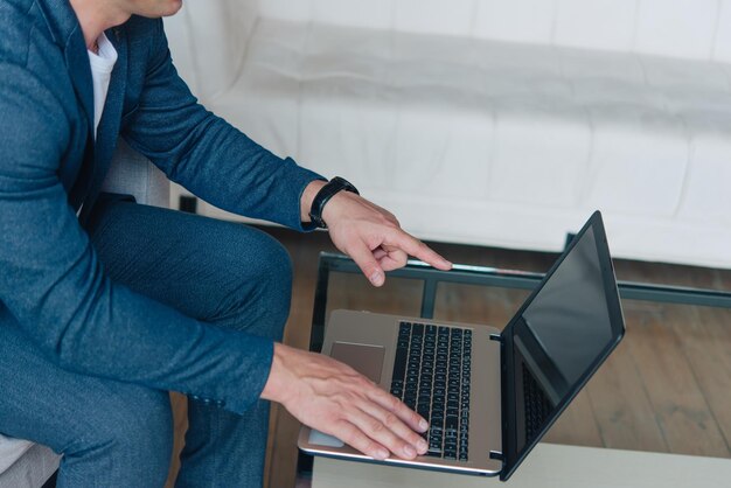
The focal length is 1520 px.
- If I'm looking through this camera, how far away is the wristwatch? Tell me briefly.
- I'd estimate 2.01 metres.
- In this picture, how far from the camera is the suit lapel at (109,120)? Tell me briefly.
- 1.88 metres from the camera.
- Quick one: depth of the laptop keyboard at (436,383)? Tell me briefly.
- It's 1.87 metres away.
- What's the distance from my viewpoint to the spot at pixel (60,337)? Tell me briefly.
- Depth: 1.69 metres.
